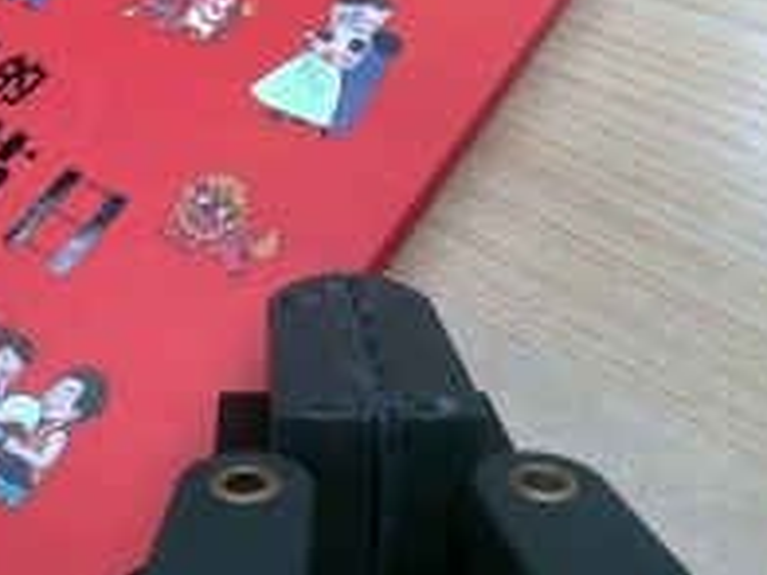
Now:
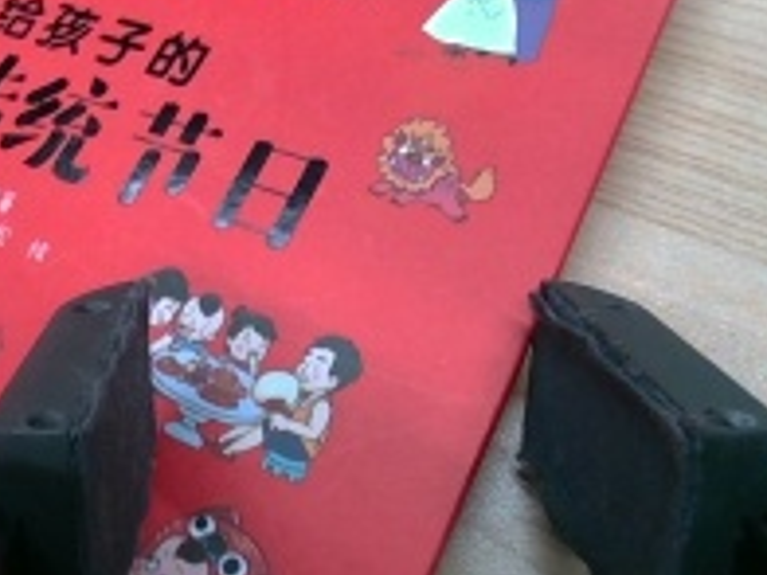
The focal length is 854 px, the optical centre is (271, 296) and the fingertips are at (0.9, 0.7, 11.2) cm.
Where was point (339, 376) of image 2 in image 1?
[82, 409]
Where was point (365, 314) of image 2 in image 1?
[124, 352]
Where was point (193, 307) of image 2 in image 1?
out of view
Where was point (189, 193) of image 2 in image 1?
out of view
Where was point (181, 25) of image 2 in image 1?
[28, 48]
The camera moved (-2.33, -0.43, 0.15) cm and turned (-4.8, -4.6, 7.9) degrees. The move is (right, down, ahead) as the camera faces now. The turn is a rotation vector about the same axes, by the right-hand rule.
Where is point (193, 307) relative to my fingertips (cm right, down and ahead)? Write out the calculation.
Match in image 1: out of view, so can't triangulate
Depth ≈ 10.8 cm
Right of the camera = (x − centre x) × depth ÷ focal length = (193 − 271) × 10.8 ÷ 854 = -1.0 cm
Down from the camera = (y − centre y) × depth ÷ focal length = (307 − 296) × 10.8 ÷ 854 = 0.1 cm
From the fingertips = (right, down, depth) − fingertips = (-1.0, 0.1, 10.8) − (0.9, 0.7, 11.2) = (-1.9, -0.6, -0.4) cm
Between the fingers? yes
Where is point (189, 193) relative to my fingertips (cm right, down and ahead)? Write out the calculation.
Match in image 1: out of view, so can't triangulate
Depth ≈ 11.2 cm
Right of the camera = (x − centre x) × depth ÷ focal length = (189 − 271) × 11.2 ÷ 854 = -1.1 cm
Down from the camera = (y − centre y) × depth ÷ focal length = (193 − 296) × 11.2 ÷ 854 = -1.4 cm
From the fingertips = (right, down, depth) − fingertips = (-1.1, -1.4, 11.2) − (0.9, 0.7, 11.2) = (-2.0, -2.1, 0.0) cm
Between the fingers? no
